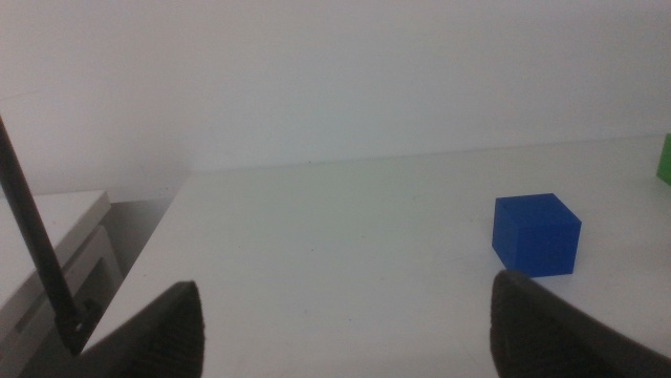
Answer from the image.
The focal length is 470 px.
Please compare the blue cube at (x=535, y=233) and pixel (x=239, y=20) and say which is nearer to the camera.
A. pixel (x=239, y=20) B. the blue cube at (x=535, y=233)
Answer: B. the blue cube at (x=535, y=233)
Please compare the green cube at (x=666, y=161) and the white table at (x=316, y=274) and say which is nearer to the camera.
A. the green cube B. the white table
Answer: B. the white table
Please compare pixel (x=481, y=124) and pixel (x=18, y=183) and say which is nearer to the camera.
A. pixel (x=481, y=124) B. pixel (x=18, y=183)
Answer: B. pixel (x=18, y=183)
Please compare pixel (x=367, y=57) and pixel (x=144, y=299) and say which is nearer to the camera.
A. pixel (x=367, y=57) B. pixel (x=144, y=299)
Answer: B. pixel (x=144, y=299)
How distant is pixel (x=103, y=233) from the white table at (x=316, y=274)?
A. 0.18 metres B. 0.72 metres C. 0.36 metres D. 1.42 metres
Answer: C. 0.36 metres
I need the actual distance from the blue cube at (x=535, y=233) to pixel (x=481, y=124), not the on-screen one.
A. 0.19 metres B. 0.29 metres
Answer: B. 0.29 metres
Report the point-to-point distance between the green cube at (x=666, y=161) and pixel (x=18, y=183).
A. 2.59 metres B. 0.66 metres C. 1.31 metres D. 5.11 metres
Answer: B. 0.66 metres
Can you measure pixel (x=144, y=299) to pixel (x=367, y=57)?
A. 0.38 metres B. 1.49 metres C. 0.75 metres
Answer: A. 0.38 metres
